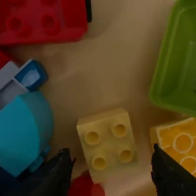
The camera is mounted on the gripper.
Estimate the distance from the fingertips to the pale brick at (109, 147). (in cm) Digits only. 0.6
